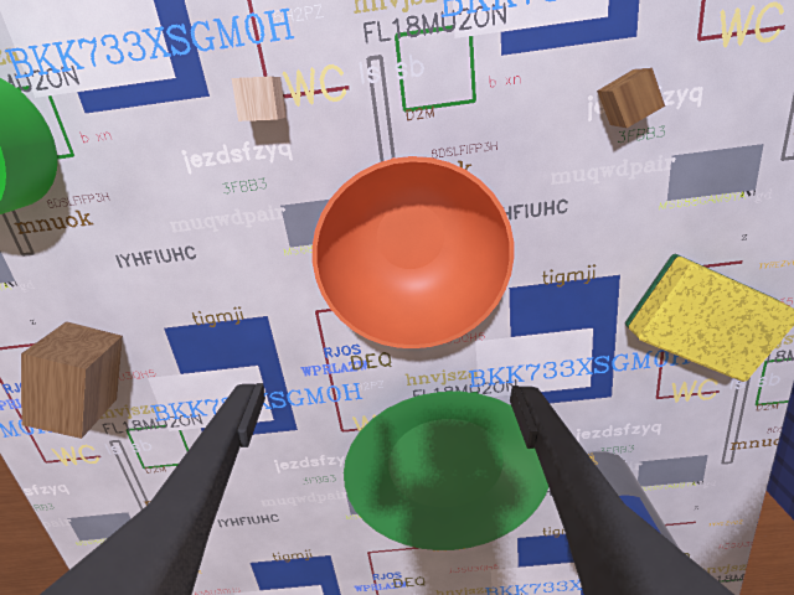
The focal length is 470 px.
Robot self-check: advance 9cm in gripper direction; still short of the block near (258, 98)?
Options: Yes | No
Yes
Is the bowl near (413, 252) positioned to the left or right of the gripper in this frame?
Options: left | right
right
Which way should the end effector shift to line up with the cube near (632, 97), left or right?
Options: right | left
right
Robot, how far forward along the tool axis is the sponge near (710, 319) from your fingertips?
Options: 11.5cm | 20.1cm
20.1cm
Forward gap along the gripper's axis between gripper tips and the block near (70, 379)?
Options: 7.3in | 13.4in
7.3in
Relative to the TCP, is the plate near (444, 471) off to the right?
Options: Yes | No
Yes
